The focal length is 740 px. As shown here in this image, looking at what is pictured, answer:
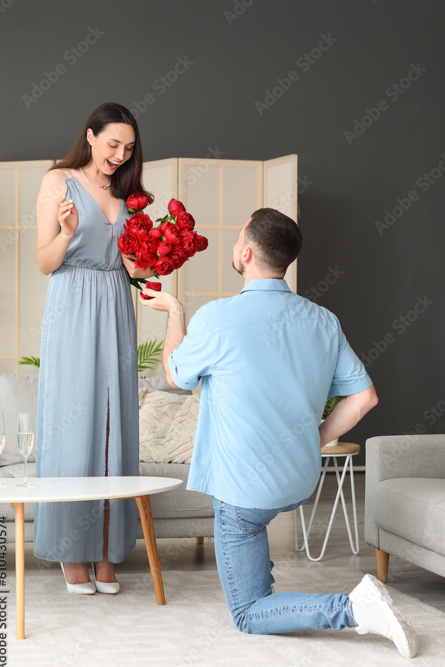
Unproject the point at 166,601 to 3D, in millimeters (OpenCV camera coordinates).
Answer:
(-212, 1014, 2799)

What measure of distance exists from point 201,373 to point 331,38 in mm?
4851

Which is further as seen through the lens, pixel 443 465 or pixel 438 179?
pixel 438 179

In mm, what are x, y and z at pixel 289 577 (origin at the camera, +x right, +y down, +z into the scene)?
(283, 1038, 3147)

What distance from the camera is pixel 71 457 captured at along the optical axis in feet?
9.06

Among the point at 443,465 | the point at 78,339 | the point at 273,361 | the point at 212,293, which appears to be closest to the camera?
the point at 273,361

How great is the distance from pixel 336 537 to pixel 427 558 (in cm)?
116

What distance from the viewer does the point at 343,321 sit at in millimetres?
6230

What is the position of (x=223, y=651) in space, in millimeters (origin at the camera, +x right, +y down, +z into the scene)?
(2, 981, 2286)

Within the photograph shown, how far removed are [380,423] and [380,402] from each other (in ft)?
0.60

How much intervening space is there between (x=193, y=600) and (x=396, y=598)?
2.57 feet

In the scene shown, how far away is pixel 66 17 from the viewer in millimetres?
5929

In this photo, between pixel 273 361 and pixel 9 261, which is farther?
pixel 9 261

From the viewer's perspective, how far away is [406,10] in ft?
20.8

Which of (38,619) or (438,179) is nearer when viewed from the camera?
(38,619)

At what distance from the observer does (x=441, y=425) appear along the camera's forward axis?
630cm

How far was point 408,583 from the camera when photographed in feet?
10.3

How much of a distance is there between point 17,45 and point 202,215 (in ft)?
6.78

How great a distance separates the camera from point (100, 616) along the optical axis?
2.60m

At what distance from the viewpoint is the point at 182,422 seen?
3661 mm

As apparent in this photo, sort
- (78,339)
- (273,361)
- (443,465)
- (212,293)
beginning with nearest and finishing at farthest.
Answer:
(273,361), (78,339), (443,465), (212,293)

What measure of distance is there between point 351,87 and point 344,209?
3.44ft

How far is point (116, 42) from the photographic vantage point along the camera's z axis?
5.98m
